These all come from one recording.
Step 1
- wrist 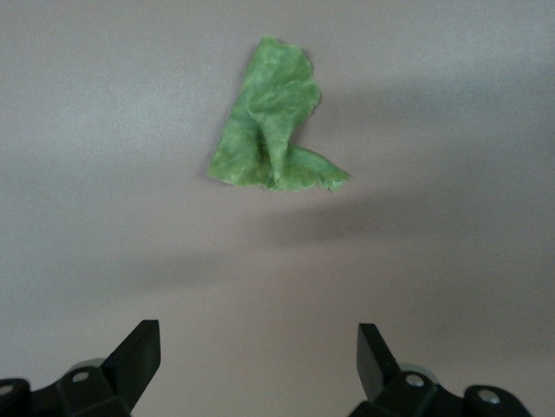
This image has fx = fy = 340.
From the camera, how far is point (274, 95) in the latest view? approximately 0.244 m
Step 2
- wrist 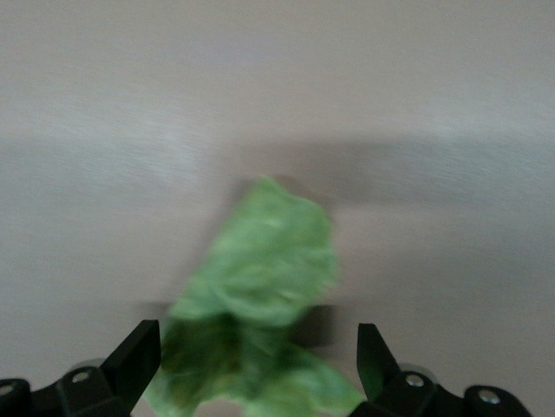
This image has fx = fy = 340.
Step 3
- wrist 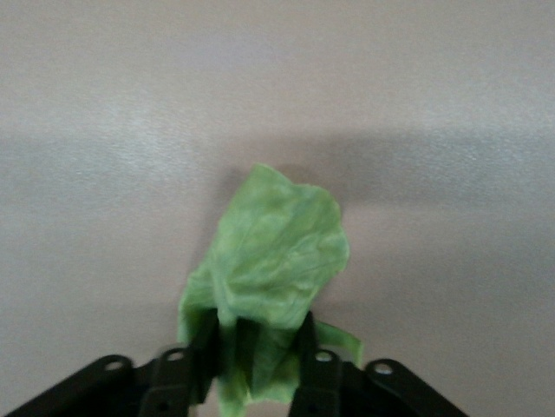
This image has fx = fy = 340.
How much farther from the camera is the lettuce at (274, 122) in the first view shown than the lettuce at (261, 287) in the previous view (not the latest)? 0.101 m
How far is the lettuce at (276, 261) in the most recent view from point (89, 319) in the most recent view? approximately 0.099 m
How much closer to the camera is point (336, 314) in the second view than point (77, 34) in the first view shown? 0.083 m
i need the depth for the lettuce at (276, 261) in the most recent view approximately 0.126 m
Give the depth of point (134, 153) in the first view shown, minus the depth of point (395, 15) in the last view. 0.137 m
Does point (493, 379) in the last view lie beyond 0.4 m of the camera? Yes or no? no
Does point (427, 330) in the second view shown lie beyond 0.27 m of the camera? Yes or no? no
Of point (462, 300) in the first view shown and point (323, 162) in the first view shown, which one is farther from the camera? point (462, 300) in the first view shown
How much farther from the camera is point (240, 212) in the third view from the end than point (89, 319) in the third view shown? 0.129 m
